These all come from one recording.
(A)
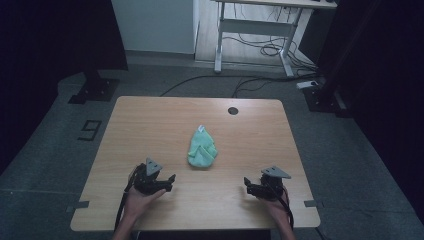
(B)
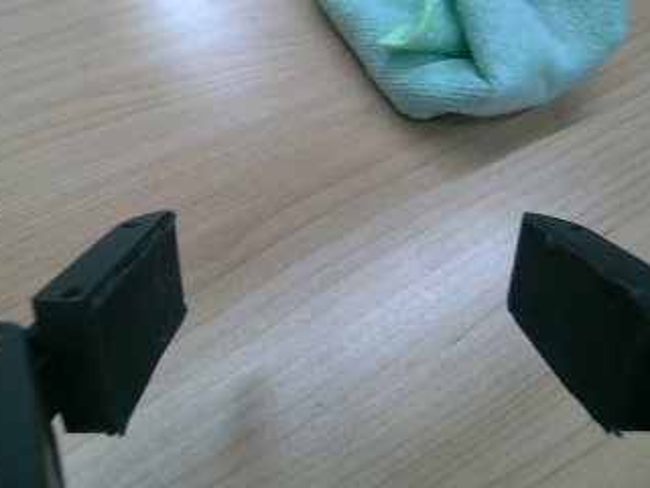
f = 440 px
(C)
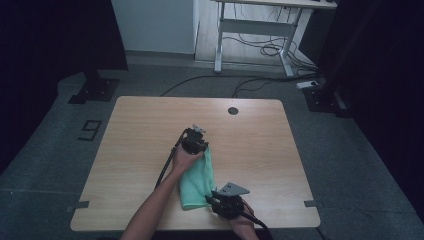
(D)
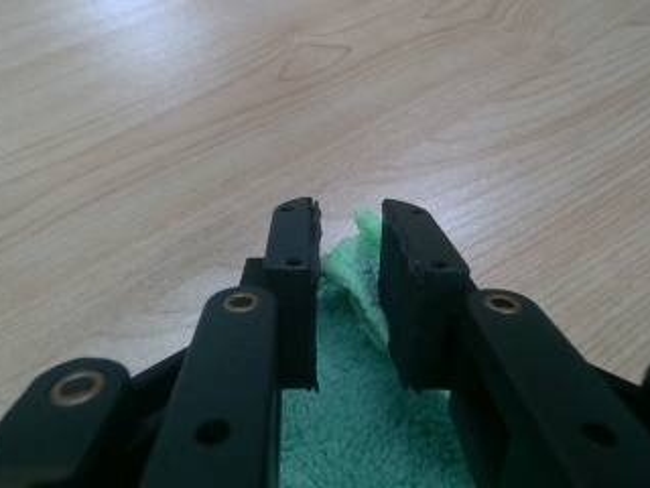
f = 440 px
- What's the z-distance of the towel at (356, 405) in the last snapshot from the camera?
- From the lens, the towel at (356, 405) in the last snapshot is about 10 cm away.
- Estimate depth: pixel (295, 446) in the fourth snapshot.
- From where the picture was taken, pixel (295, 446) in the fourth snapshot is about 9 cm away.
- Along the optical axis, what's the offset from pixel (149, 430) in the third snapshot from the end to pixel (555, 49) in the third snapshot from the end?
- The front-to-back separation from pixel (149, 430) in the third snapshot from the end back to pixel (555, 49) in the third snapshot from the end is 4 cm.
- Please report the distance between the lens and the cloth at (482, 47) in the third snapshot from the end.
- The z-distance from the camera to the cloth at (482, 47) in the third snapshot from the end is 17 cm.
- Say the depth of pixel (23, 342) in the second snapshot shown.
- The estimated depth of pixel (23, 342) in the second snapshot shown from the camera is 7 cm.
